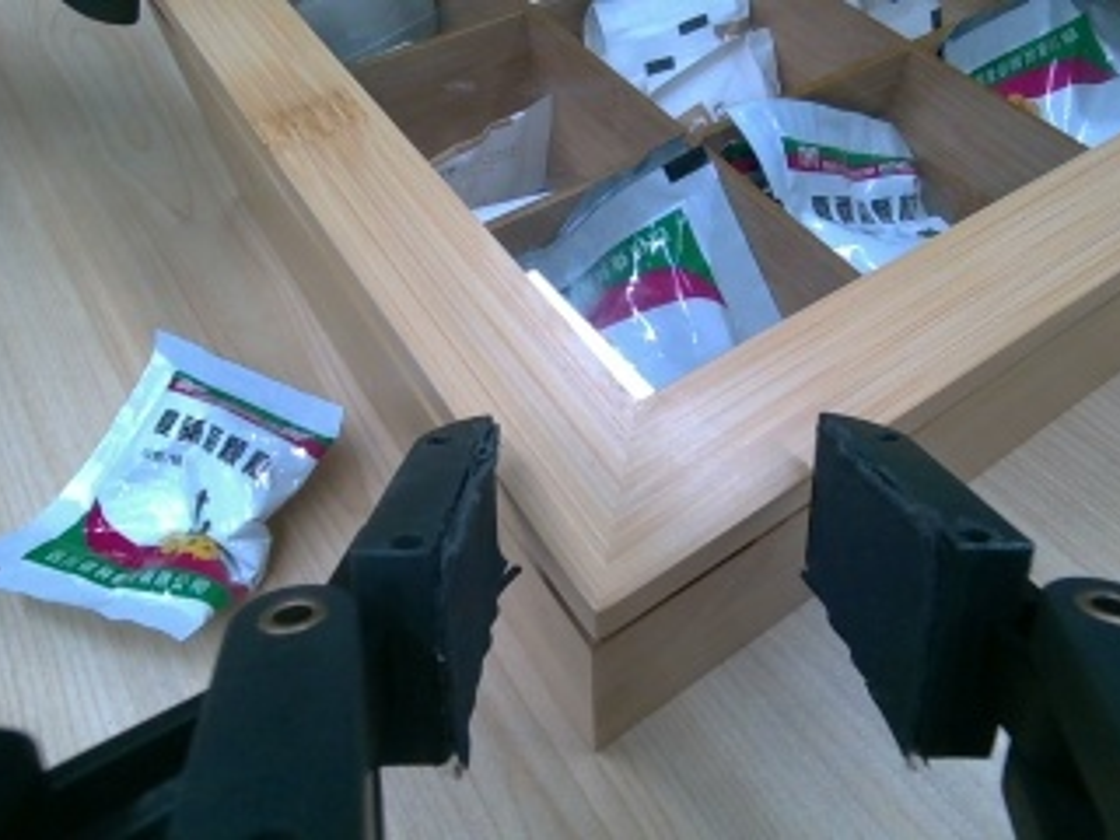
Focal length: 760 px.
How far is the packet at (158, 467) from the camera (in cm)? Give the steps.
True size ≈ 6.9 cm
Opposite edges: (86, 606), (216, 358)
Size in pixels = √((216 - 86)² + (606 - 358)²) = 280 px
Depth = focal length × true size / size in pixels = 760 × 6.9 / 280 = 18.7 cm
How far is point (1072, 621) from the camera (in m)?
0.060
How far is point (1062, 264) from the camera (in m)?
0.129
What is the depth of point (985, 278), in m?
0.127
